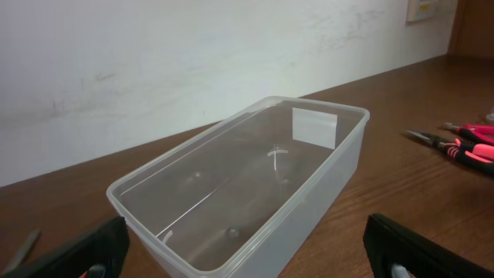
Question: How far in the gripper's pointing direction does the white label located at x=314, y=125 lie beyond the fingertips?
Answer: 322 mm more.

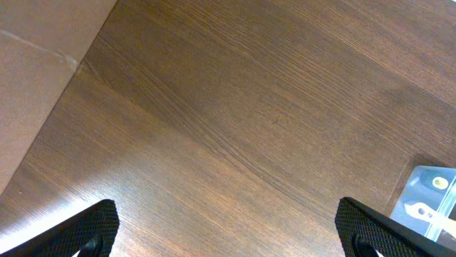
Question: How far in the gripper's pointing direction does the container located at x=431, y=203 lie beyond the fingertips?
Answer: 211 mm more.

